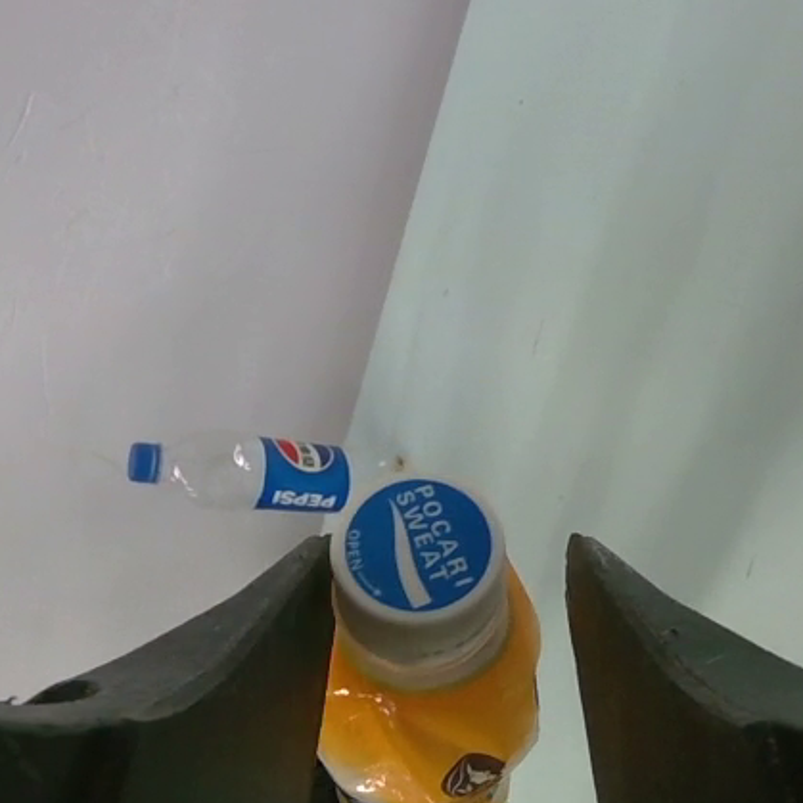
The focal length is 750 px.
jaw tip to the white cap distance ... 2.0 cm
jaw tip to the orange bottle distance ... 3.4 cm
